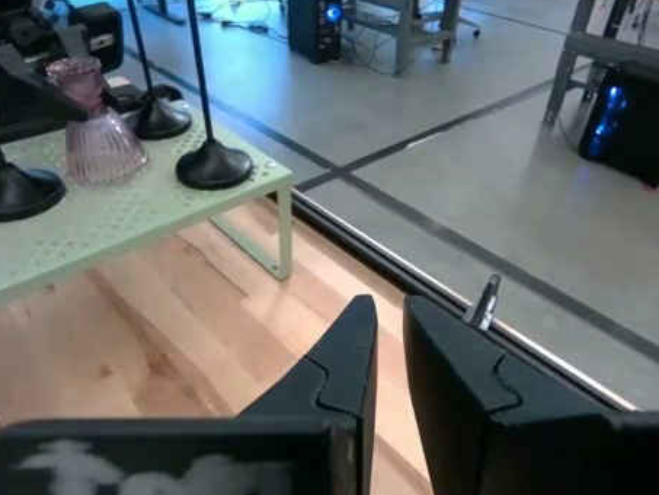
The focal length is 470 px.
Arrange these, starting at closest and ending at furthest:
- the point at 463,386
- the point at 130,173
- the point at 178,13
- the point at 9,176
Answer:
the point at 463,386 < the point at 9,176 < the point at 130,173 < the point at 178,13

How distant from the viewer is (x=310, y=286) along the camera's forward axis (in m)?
0.521

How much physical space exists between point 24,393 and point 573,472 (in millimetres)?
476

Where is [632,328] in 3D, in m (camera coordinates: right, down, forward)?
(1.054, 0.282, 1.585)

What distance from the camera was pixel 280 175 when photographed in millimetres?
435

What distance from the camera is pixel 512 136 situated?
270.4 centimetres

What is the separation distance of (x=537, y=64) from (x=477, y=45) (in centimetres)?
55.6

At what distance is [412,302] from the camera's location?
9.9 cm

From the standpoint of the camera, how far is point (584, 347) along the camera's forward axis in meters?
1.518

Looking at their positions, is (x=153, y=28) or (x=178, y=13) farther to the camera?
(x=178, y=13)

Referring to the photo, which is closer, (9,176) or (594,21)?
(9,176)

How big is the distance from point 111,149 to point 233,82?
3.051 m

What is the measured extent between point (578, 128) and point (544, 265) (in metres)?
1.407

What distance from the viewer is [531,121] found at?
2867 millimetres

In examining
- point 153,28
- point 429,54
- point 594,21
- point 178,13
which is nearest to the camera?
point 594,21

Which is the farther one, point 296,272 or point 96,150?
point 296,272

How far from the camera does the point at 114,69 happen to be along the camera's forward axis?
18.80 inches

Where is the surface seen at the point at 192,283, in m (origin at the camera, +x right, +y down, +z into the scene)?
(-0.147, 0.038, 0.520)

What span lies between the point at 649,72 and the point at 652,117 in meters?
0.215

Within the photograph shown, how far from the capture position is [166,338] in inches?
18.08

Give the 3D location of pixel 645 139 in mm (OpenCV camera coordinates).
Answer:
(1580, -542, 2259)

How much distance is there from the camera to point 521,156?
2.521m

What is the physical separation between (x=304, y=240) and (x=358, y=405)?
0.523 metres
